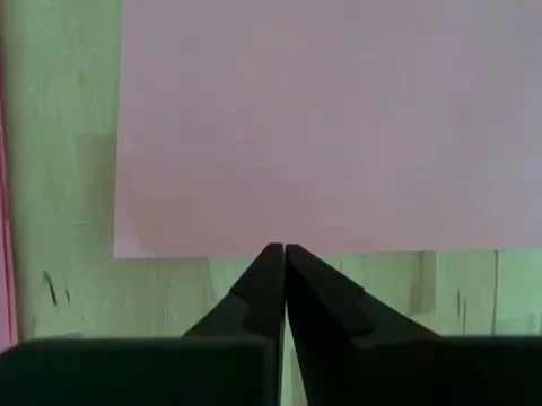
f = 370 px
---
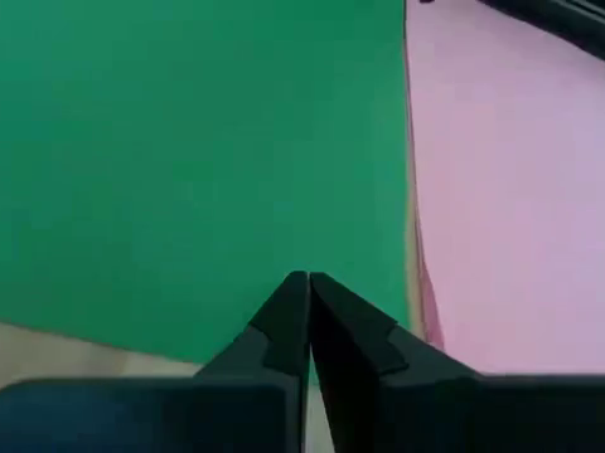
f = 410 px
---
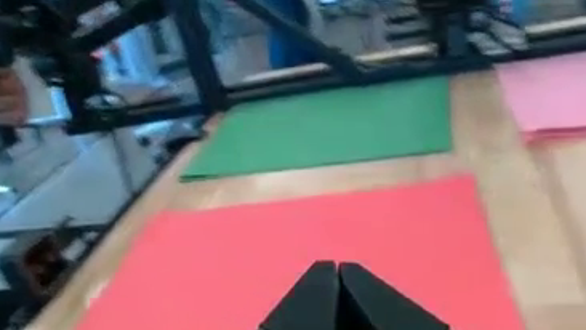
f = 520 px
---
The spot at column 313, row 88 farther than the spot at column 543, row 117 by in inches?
About 10 in

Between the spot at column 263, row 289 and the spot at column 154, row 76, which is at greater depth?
The spot at column 154, row 76

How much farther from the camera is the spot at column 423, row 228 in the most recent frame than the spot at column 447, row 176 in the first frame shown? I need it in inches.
8 in

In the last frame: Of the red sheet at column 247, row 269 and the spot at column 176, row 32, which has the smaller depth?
The red sheet at column 247, row 269

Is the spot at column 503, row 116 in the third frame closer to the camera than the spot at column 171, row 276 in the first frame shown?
No

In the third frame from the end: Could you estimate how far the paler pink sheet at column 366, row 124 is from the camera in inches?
About 7 in

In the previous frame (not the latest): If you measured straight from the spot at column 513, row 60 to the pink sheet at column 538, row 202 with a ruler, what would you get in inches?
About 4 in

